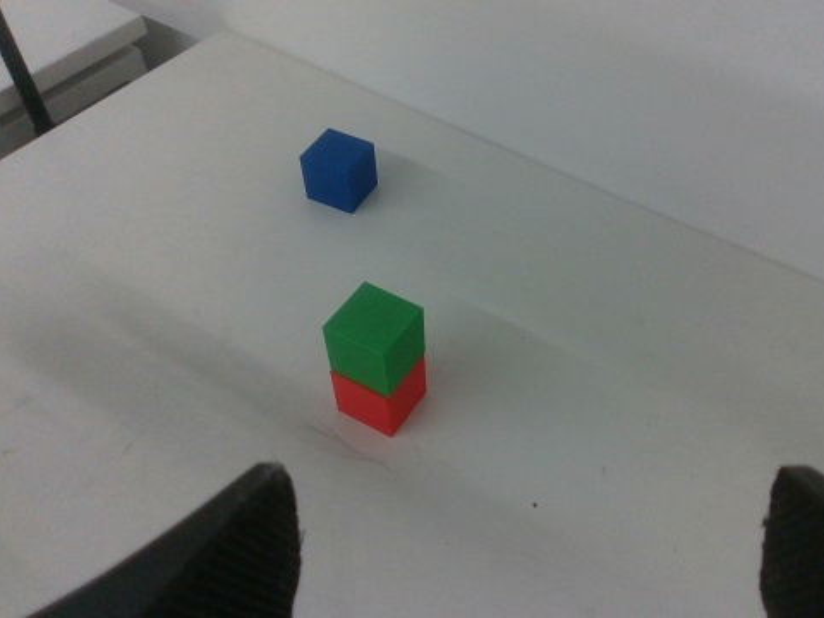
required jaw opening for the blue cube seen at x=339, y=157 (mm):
73
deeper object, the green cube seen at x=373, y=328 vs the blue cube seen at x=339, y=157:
blue cube
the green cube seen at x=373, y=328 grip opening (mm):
71
